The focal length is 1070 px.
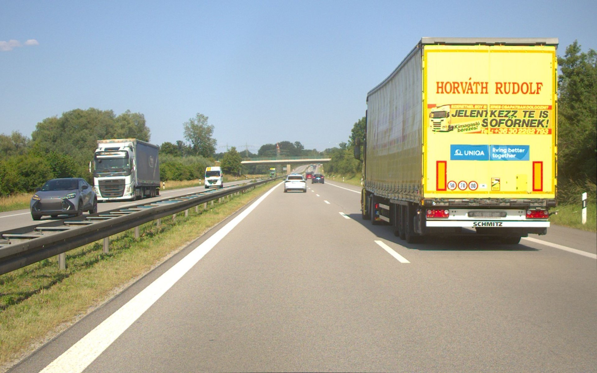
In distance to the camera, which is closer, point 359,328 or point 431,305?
point 359,328

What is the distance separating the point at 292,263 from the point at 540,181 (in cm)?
491

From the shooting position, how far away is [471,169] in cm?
1931

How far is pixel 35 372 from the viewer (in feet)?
26.8

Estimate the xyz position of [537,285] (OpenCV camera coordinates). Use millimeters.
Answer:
(3321, 1402, 14658)

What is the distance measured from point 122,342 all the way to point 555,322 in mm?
4447

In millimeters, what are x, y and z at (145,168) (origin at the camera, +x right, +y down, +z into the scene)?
(-9974, -947, 70191)

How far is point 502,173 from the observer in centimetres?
1933

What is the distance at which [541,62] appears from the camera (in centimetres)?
1935

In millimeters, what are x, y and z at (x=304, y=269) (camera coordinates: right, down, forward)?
(126, 1371, 16935)

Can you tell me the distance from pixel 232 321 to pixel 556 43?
10575 millimetres

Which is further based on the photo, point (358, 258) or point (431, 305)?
point (358, 258)

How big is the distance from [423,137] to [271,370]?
13.9 metres

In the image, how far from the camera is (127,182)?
229 feet

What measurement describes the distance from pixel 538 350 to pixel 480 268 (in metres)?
7.95

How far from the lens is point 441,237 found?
19343 mm

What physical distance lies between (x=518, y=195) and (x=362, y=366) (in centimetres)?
1100

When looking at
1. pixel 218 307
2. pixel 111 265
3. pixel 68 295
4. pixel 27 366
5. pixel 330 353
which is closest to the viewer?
pixel 27 366

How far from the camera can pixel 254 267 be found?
17.1 metres

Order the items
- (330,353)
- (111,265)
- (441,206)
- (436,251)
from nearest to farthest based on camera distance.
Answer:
(330,353), (111,265), (441,206), (436,251)

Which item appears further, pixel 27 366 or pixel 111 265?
pixel 111 265

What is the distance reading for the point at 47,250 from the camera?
43.6 ft

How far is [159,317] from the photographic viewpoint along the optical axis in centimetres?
1127
